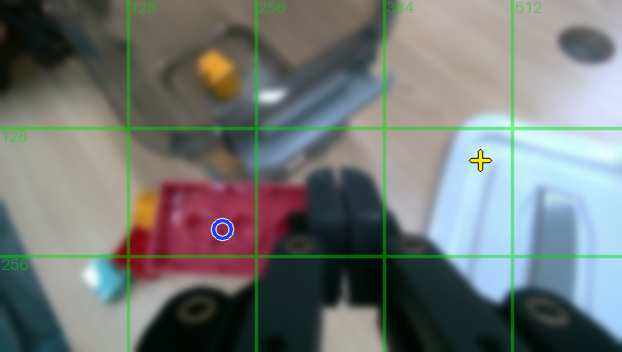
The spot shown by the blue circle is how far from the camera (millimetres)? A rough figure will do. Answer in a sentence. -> The spot shown by the blue circle sits about 109 millimetres away.
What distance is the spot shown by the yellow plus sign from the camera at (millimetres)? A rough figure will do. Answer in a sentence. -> It's roughly 263 millimetres from the lens.
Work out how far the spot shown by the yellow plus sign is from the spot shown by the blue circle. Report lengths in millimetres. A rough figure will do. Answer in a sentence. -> I get 232 millimetres.
